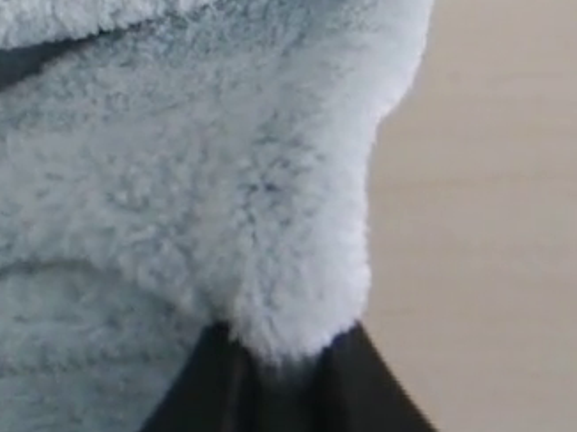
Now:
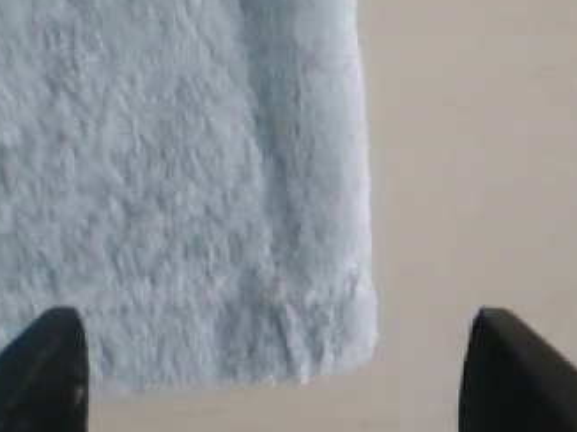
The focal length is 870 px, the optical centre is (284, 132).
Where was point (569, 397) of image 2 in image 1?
on the gripper
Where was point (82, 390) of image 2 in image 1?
on the gripper
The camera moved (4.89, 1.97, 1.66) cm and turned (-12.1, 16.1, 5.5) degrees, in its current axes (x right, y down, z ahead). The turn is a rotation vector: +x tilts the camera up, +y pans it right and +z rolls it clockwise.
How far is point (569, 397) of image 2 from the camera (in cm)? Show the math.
Same point in image 1: it moves with the camera, so can't triangulate
Depth by eye ≈ 9.2 cm
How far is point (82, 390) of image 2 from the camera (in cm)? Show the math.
Same point in image 1: it moves with the camera, so can't triangulate
Depth by eye ≈ 11.0 cm
